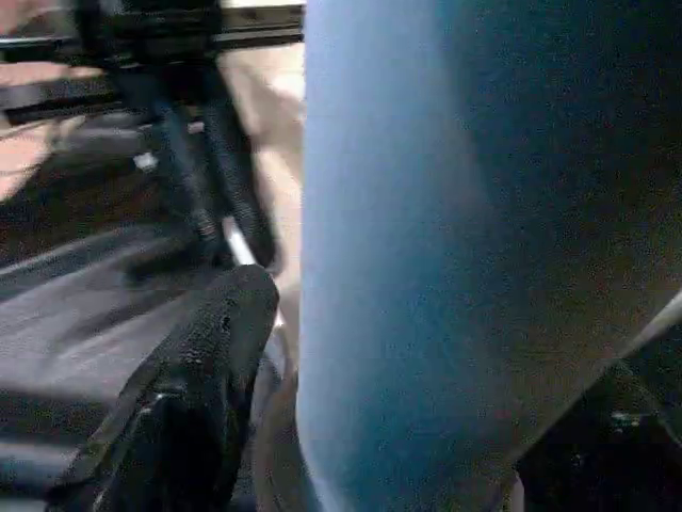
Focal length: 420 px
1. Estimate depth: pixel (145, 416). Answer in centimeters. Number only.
5.7
